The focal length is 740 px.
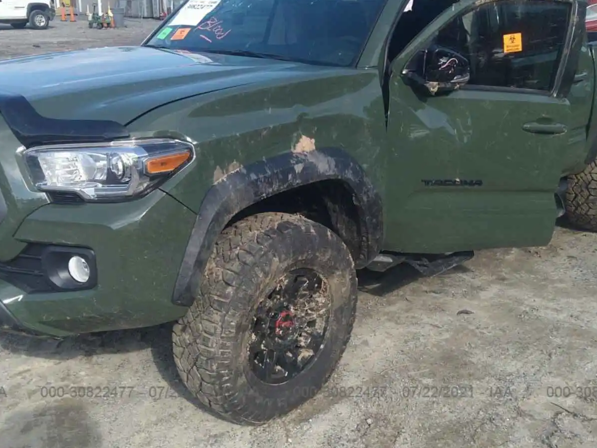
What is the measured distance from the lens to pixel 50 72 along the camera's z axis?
130 inches

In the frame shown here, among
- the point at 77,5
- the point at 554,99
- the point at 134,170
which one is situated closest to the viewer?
the point at 134,170

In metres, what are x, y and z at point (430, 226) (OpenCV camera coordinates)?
(0.69, 0.01, 3.87)

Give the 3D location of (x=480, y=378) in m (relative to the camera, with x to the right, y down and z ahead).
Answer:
(0.90, 0.77, 3.70)

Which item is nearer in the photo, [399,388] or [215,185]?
[215,185]

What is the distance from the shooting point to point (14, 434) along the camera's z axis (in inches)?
125

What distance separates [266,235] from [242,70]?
81cm

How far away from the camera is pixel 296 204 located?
3.51m

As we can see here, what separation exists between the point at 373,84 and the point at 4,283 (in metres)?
1.81

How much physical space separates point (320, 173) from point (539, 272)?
8.52 ft

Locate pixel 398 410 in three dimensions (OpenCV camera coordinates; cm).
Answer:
(46, 85, 342)

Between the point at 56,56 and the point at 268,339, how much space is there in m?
1.91

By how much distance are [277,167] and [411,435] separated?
1312 mm

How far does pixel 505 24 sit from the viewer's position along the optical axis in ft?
13.1

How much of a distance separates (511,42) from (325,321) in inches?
74.2

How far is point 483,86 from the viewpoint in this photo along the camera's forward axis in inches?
153

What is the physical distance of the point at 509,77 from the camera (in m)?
4.04

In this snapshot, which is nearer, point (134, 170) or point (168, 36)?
point (134, 170)

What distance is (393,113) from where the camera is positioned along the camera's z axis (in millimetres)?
3482

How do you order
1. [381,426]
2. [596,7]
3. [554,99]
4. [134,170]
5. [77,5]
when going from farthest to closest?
[77,5]
[596,7]
[554,99]
[381,426]
[134,170]

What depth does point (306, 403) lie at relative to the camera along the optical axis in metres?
3.46

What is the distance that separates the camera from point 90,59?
374 cm

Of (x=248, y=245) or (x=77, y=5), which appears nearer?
(x=248, y=245)
